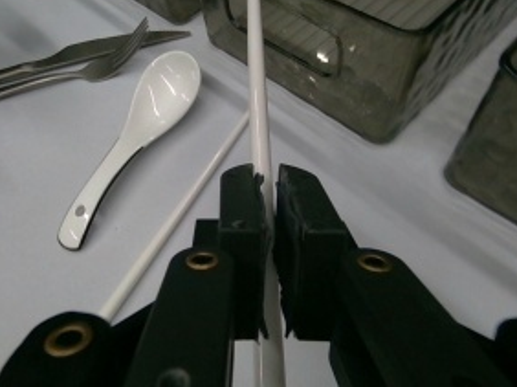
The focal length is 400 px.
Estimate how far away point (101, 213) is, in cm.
22.2
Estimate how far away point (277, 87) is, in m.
0.25
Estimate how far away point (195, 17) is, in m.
0.31
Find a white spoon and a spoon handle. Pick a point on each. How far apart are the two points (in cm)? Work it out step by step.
White spoon: at (169, 81), depth ≈ 24.9 cm
Spoon handle: at (77, 219), depth ≈ 21.0 cm
Gap in the image plane ≈ 9.2 cm
Depth gap = 24.9 - 21.0 = 3.9 cm
Distance = √(gap in the image plane² + depth gap²) = √(9.2² + 3.9²) = 10.0 cm
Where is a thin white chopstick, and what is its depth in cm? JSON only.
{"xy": [173, 222], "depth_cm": 21.2}
